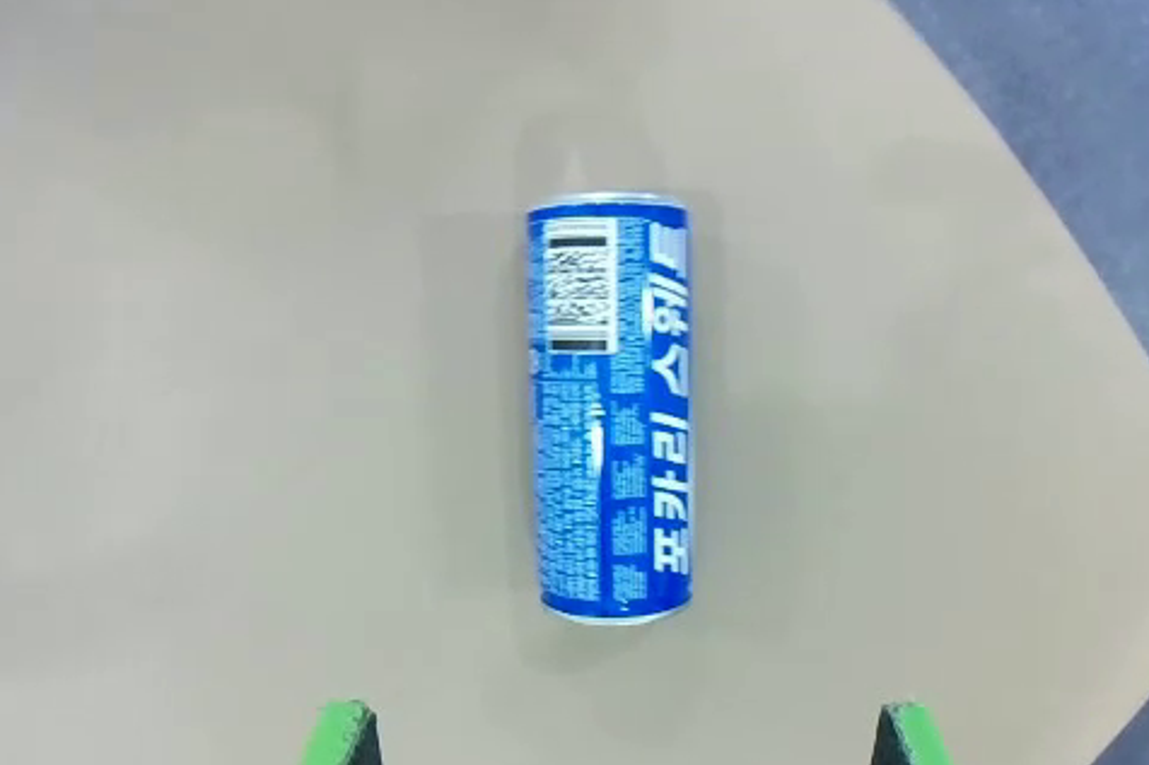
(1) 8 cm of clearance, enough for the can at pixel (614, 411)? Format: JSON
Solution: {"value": true}
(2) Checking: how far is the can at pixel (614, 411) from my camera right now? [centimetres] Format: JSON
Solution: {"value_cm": 25.6}
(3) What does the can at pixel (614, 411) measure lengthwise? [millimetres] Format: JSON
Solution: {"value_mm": 129}
